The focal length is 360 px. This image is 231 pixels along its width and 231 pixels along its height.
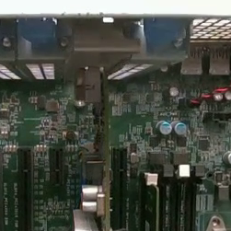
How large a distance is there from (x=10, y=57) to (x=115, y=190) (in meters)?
0.137

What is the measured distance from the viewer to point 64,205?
0.238 m

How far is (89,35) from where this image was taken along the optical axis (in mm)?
120

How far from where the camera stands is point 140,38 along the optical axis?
0.126 m

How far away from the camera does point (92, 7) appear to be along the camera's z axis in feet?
0.291

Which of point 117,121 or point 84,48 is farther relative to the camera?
point 117,121

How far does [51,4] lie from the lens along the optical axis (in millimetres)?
87

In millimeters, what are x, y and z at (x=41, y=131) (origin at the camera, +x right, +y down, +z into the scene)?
(-49, 10, 235)

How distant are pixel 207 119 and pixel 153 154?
44 mm

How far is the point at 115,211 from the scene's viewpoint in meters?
0.239

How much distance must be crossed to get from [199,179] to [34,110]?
0.114 meters

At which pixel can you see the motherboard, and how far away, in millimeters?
[43, 134], 235 millimeters

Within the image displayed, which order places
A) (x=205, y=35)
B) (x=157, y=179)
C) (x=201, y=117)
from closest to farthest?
(x=205, y=35) < (x=157, y=179) < (x=201, y=117)

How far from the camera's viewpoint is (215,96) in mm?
239

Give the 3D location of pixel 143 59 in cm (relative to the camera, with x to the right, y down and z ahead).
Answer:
(1.0, -2.0, 13.5)

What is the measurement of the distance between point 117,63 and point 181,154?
119 millimetres

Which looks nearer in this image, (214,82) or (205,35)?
(205,35)

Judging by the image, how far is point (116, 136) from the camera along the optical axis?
0.243 m
